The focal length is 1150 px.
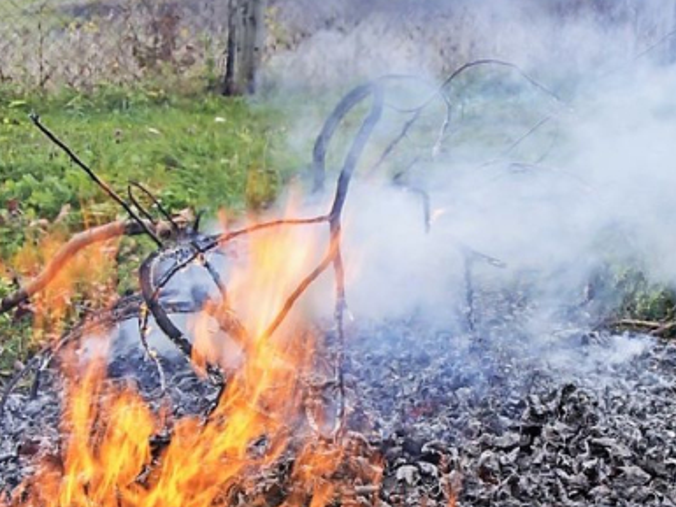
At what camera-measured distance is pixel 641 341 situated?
541 centimetres

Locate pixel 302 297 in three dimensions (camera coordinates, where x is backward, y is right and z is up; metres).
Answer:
(-5.15, -0.16, -0.20)

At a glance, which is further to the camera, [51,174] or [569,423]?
[51,174]

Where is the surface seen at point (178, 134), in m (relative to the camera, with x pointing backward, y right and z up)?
(-9.44, -1.29, 0.96)

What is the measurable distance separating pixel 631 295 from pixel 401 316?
4.15 ft

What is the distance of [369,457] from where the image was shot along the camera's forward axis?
4.11 m

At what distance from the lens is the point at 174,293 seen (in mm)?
5128

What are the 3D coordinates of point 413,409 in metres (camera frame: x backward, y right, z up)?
(-4.54, 0.30, -0.62)

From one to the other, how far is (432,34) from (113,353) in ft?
24.6

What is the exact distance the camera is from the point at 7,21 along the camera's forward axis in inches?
469

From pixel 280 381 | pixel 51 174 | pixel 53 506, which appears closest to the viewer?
pixel 53 506

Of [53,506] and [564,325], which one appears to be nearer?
[53,506]

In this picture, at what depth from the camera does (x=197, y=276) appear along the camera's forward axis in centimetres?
537

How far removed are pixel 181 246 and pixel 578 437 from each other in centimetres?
186

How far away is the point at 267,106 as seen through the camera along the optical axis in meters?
10.7

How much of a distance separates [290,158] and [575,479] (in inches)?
190

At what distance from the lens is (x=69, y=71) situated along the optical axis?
1127 cm

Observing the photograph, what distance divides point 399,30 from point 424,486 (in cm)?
868

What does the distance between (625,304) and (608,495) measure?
75.5 inches

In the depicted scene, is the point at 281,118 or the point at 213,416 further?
the point at 281,118

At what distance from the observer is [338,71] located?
11.5 metres

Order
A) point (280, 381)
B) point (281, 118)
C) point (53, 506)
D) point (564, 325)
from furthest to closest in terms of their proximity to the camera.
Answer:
point (281, 118) > point (564, 325) > point (280, 381) > point (53, 506)

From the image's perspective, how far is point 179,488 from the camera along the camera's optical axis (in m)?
3.84
